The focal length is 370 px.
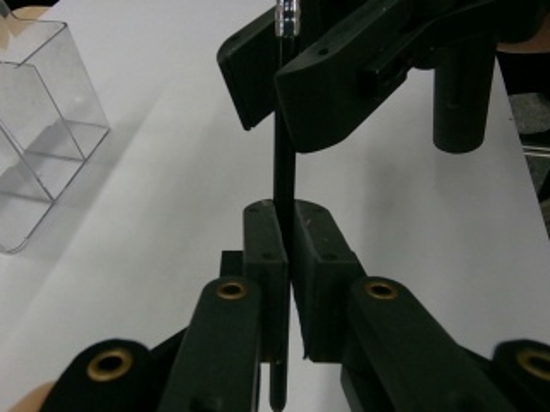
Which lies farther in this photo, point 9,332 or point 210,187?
point 210,187

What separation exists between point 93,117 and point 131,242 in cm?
11.0

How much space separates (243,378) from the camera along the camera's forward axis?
52 millimetres

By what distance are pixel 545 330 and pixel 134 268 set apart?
222mm

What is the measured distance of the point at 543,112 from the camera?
125.7cm

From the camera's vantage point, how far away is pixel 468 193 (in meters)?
0.254

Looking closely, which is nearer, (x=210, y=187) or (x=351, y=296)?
(x=351, y=296)

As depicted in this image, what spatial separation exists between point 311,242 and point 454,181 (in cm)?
21.0

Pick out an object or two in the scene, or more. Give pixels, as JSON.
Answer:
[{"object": "slim black pen", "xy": [284, 162]}]

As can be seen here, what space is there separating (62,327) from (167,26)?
0.347m

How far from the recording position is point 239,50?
9.7cm

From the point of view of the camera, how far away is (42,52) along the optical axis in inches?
8.46

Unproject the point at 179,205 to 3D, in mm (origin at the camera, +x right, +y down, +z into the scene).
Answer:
(-64, -1, 247)

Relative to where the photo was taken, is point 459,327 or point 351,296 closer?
point 351,296

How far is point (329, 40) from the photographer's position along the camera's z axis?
0.246 ft

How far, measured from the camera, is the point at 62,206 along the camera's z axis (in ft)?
0.810

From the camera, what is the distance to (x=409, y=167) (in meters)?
0.269

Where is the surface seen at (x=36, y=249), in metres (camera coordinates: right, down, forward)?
(-0.150, 0.028, 0.225)
